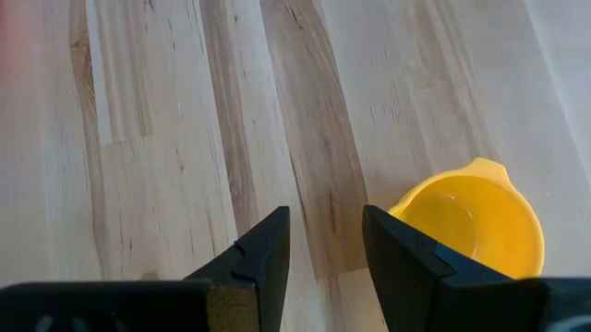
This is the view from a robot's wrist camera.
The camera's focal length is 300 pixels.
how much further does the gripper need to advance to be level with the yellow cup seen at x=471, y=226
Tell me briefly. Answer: 65 mm in the pointing direction.
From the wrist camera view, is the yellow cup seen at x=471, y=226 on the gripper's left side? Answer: no
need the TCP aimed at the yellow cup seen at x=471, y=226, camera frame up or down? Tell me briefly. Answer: Down, in the camera frame.
